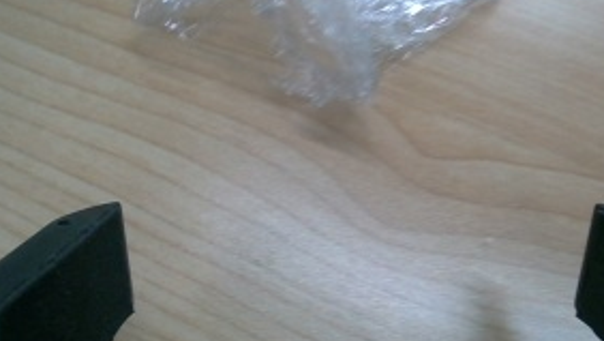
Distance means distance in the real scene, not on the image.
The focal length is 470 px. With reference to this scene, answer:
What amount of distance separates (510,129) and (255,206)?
3.00 inches

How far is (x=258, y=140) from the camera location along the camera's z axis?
0.440 ft

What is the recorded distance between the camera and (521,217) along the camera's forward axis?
0.121 meters

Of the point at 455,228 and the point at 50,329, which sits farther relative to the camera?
the point at 455,228

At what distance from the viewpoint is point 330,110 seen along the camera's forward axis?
139 millimetres

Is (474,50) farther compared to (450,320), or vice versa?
(474,50)

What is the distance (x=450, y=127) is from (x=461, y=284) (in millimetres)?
46

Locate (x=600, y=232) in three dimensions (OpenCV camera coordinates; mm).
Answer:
(52, 11, 79)

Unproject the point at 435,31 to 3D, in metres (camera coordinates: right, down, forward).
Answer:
(0.042, -0.044, 0.148)

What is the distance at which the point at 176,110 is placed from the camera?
140 millimetres

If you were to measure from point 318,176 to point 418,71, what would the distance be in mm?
47

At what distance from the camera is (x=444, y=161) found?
0.129 metres

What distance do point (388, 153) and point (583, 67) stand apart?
0.228 feet

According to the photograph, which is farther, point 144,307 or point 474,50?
point 474,50

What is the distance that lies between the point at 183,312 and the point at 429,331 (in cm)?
5.9

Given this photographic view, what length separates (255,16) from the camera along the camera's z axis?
0.513 feet

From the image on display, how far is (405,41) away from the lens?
14.5 centimetres

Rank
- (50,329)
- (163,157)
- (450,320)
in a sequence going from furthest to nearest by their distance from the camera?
(163,157), (450,320), (50,329)

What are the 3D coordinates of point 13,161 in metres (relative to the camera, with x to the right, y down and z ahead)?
(-0.082, -0.002, 0.133)

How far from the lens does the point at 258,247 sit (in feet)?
0.391

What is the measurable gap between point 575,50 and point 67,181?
158 millimetres

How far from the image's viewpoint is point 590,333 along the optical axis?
10.7cm

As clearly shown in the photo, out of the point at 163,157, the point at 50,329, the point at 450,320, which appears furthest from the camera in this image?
the point at 163,157
